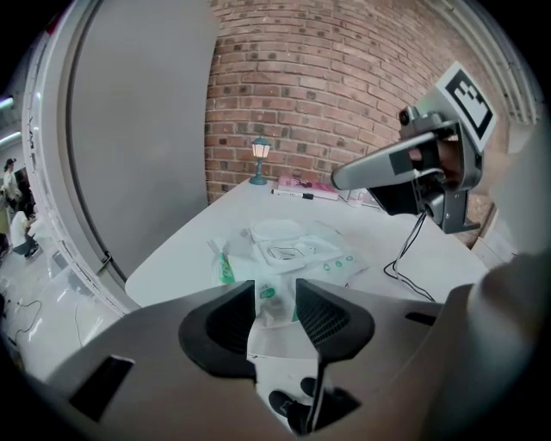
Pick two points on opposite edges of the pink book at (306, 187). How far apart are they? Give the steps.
True size: about 23.4 cm
Edges: (278, 182), (338, 193)
Size in the image = sqrt((338 - 278)^2 + (193 - 182)^2) = 61 px
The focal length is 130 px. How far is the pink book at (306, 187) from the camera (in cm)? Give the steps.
Distance = focal length * true size / size in the image = 130 * 23.4 / 61 = 49.9 cm
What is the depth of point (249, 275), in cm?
12.1
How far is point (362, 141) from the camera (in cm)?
48.4
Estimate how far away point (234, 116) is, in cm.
47.8
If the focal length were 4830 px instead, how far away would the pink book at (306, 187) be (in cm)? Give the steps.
Distance = focal length * true size / size in the image = 4830 * 23.4 / 61 = 1852.8 cm
